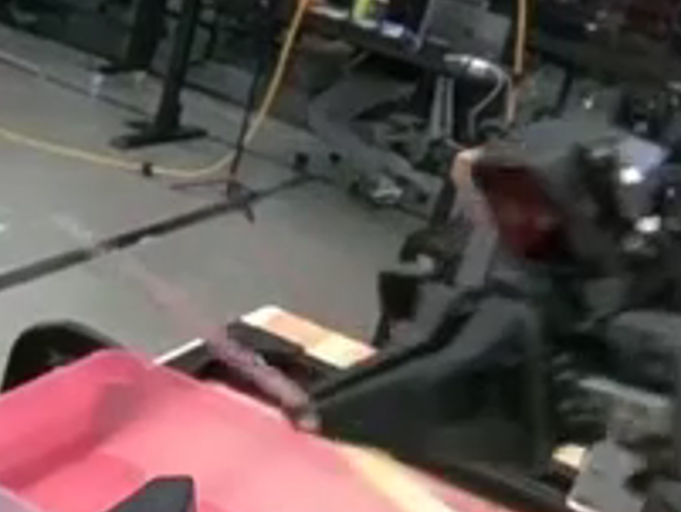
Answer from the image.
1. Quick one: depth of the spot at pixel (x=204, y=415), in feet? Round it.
2 feet
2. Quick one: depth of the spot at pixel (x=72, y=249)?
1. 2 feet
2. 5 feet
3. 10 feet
3
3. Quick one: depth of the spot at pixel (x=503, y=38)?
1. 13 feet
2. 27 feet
1
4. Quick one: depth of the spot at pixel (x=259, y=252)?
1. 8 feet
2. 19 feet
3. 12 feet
3
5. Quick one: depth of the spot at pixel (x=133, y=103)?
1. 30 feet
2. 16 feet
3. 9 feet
2
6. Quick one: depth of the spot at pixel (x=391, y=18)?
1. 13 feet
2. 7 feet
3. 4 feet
1
